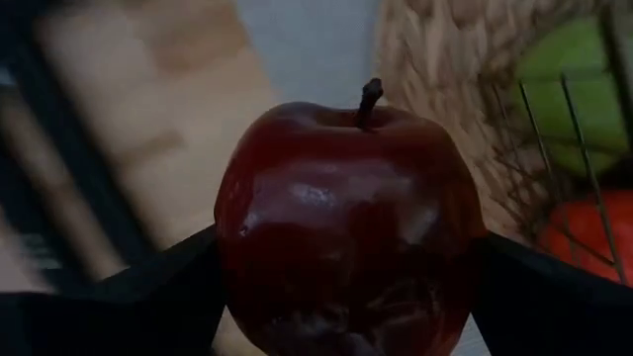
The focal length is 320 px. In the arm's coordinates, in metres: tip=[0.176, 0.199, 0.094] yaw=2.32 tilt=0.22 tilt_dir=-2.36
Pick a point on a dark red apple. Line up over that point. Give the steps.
Dark red apple: at (348, 213)
Spot straight below the gripper: (348, 236)
Offset right in the image ~ -0.003 m
Offset up in the image ~ 0.018 m
Image right, in the arm's axes = (cos(yaw), sin(yaw)) = (cos(2.32), sin(2.32)) = (-0.681, 0.732)
Image up, in the arm's axes = (-sin(yaw), cos(yaw)) = (-0.732, -0.681)
Move = offset right * image right + offset up * image up = -0.003 * (-0.681, 0.732) + 0.018 * (-0.732, -0.681) = (-0.011, -0.014) m
Target = tip + move = (0.176, 0.199) + (-0.011, -0.014) = (0.165, 0.185) m
Length of the move = sqrt((-0.011)**2 + (-0.014)**2) = 0.018 m
Lined up before the move (within 0.02 m)? 0.018 < 0.02, so yes
